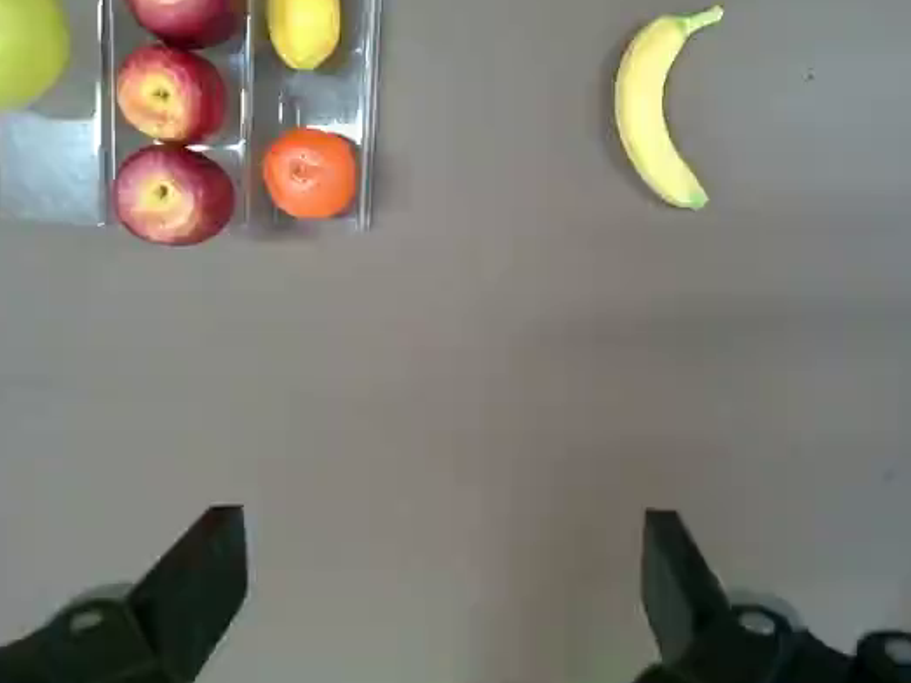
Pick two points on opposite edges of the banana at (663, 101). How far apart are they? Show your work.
Actual size ≈ 15.2 cm
Opposite edges: (656, 194), (671, 14)
Size in pixels = √((671 - 656)² + (194 - 14)²) = 181 px
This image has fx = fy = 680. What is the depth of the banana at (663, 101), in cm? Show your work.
Depth = focal length · actual size / size in pixels = 680 · 15.2 / 181 = 57.1 cm
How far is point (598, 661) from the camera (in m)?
0.71
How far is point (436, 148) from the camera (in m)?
0.61
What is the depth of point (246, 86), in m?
0.52
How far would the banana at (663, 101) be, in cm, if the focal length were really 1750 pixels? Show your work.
Depth = focal length · actual size / size in pixels = 1750 · 15.2 / 181 = 147.0 cm
